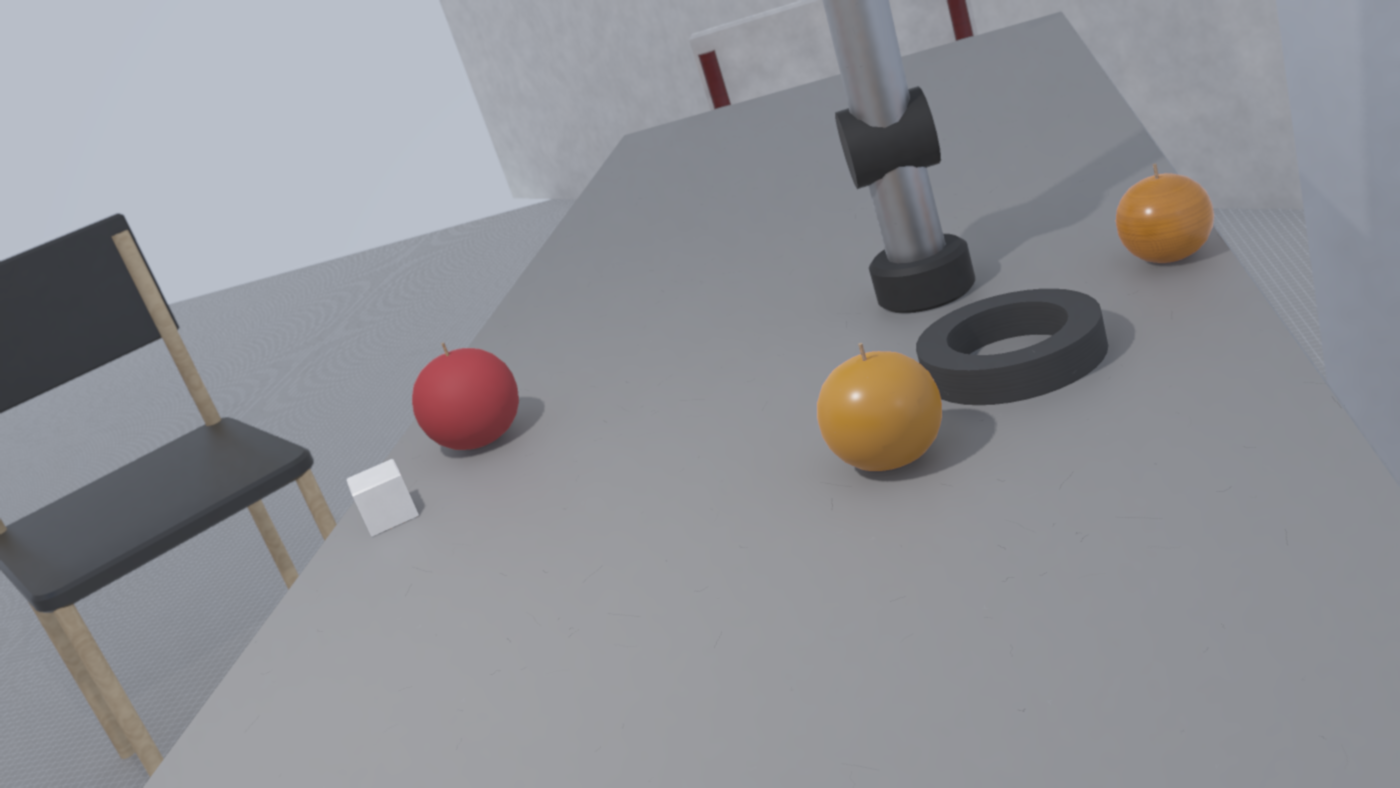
So how far is the cube at pixel <382, 497> from point <873, 247>?
18.6 in.
Distance of the cube at pixel <382, 497> from the lens?
34.7 in.
From this vantage point, how far off is point <941, 260>?
36.9 in.
What's the depth of point <364, 456> in this frame?
129.0 in.
How far away from the viewer does point <873, 247> sit?
43.9 in.
nearer the camera? point <285, 380> or point <499, 379>
Point <499, 379>.
Range to point <940, 323>?
33.8 in.
